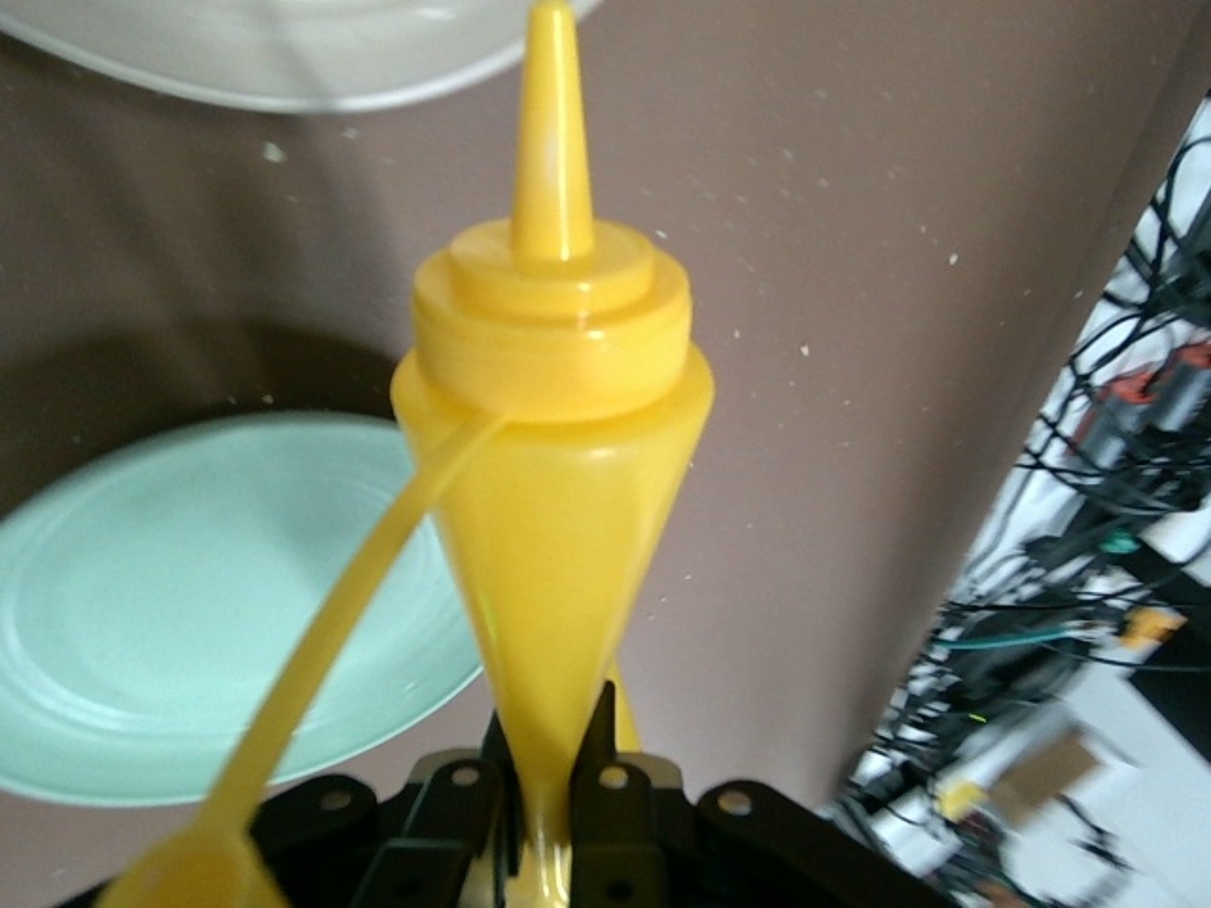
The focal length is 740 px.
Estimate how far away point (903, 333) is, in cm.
37.7
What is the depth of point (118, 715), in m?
0.28
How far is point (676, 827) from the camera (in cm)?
11.1
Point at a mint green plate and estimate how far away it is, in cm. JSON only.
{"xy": [165, 576], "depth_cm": 25.0}
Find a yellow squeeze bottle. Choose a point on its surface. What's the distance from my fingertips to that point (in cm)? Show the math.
Where the fingertips would meet: at (561, 723), depth ≈ 16.4 cm
Yellow squeeze bottle: at (549, 316), depth ≈ 9.3 cm
Ahead = object depth − fingertip depth = 9.3 − 16.4 = -7.1 cm
Right of the fingertips ≈ 0.3 cm
Down from the fingertips ≈ -7.8 cm
Distance = √(ahead² + right² + down²) = √((-7.1)² + 0.3² + (-7.8)²) = 10.6 cm
